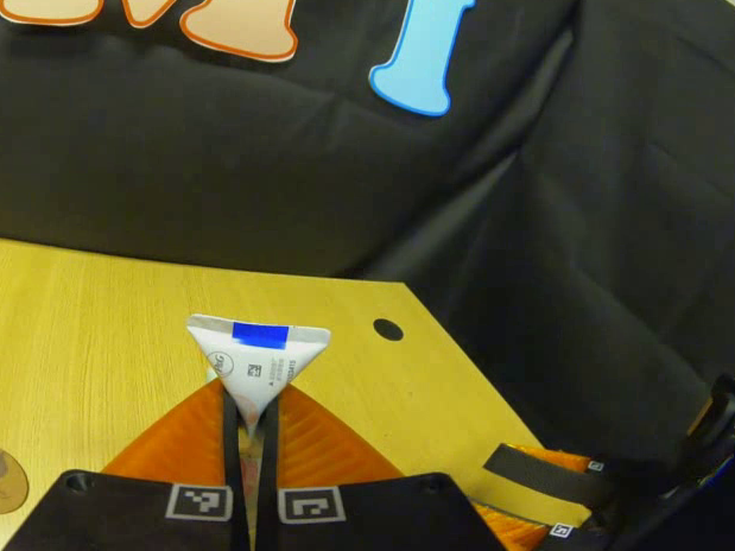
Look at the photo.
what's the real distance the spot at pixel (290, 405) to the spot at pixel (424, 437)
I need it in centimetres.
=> approximately 37.7 centimetres
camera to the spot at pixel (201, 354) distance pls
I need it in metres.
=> approximately 0.386 metres
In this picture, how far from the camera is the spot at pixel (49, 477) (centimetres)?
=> approximately 17.7 centimetres
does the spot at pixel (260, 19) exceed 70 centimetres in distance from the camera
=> no
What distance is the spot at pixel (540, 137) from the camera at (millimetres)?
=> approximately 680 millimetres
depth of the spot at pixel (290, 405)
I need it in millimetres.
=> approximately 125 millimetres
